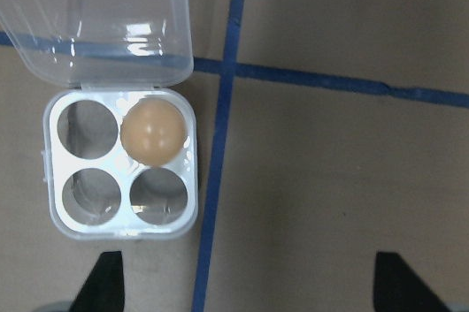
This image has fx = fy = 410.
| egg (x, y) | (155, 132) |
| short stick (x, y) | Not in this picture. |
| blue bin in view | No. |
